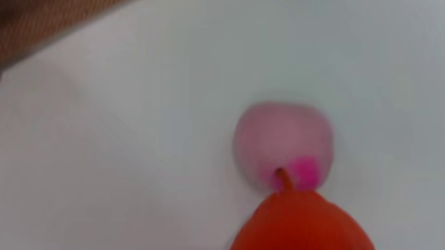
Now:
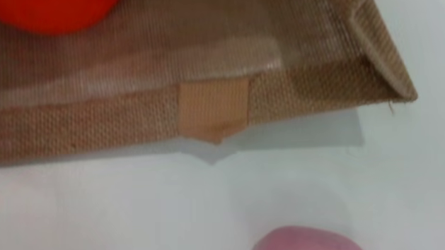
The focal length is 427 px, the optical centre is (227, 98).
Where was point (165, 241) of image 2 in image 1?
[163, 134]
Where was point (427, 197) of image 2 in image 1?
[374, 93]
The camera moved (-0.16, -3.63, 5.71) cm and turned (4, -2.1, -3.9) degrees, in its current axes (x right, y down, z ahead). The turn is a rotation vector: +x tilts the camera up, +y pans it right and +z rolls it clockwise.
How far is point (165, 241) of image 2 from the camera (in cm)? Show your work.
Match in image 1: (163, 134)
Lens distortion: small
With the camera's turn undone = (163, 134) rotated by (-4, 2.1, 3.9) degrees = (175, 160)
Parallax in y = 160 - 241 = -81 px
Pixels from centre = 160 - 98 = 62 px
Depth = (focal length * move down - pixels from centre * move ahead) / parallax = (427 * (-3.63) - 62 * 5.71) / (-81) = (-1550.01 - 354.02) / (-81) = -1904.03 / (-81) = 23.5 cm
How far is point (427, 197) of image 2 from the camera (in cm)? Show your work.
Match in image 1: (374, 93)
Lens distortion: small
With the camera's turn undone = (374, 93) rotated by (-4, 2.1, 3.9) degrees = (391, 134)
Parallax in y = 134 - 197 = -63 px
Pixels from centre = 134 - 98 = 36 px
Depth = (focal length * move down - pixels from centre * move ahead) / parallax = (427 * (-3.63) - 36 * 5.71) / (-63) = (-1550.01 - 205.56) / (-63) = -1755.57 / (-63) = 27.9 cm
